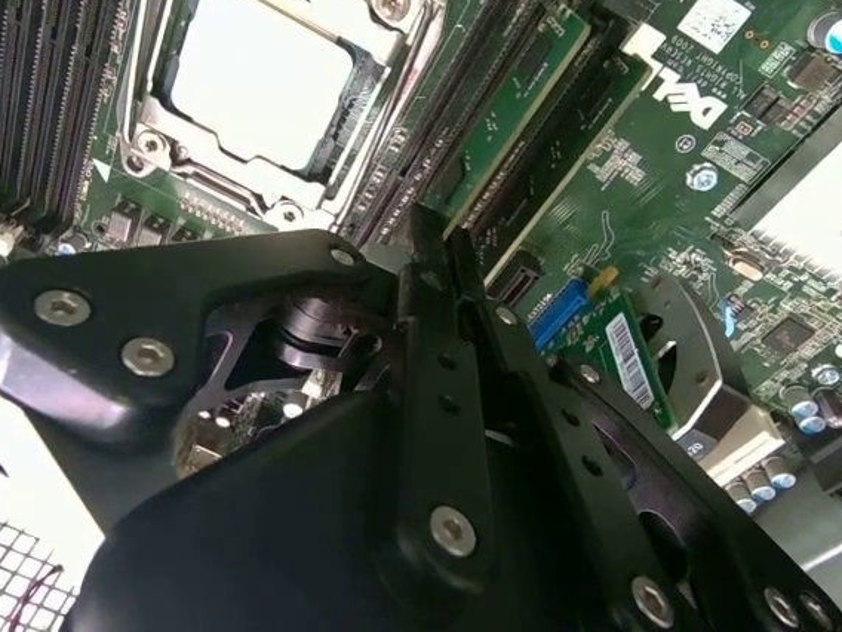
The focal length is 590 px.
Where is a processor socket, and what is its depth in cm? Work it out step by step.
Pixel: (289, 45)
Opposite edges: (142, 48), (414, 93)
Size in the image = √((414 - 142)² + (93 - 48)²) = 276 px
Actual size ≈ 7.7 cm
Depth = focal length × actual size / size in the image = 590 × 7.7 / 276 = 16.5 cm
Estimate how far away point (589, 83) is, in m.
0.15
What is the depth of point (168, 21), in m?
0.16
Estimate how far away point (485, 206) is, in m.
0.17
